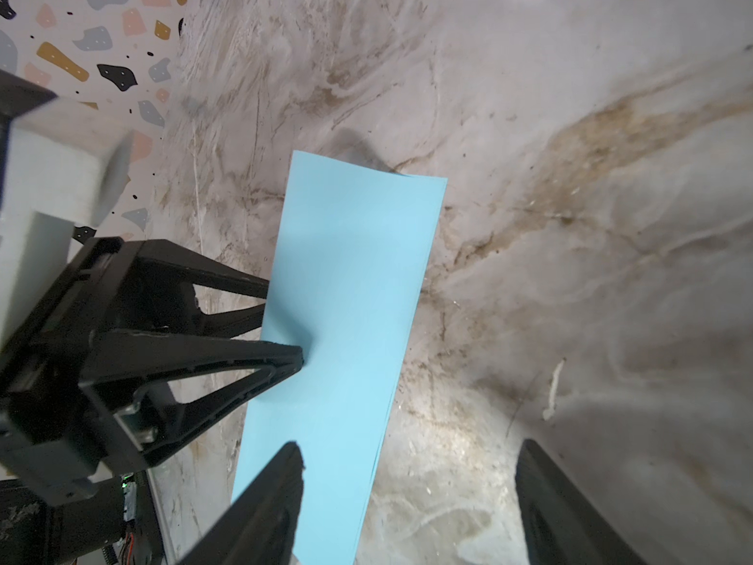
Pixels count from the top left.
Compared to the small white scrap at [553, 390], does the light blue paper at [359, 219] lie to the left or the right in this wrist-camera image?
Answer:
left
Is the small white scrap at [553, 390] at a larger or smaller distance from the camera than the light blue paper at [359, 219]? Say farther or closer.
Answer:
closer
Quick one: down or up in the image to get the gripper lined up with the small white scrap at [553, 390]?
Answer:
up
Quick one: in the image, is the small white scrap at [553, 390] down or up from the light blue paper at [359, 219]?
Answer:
down
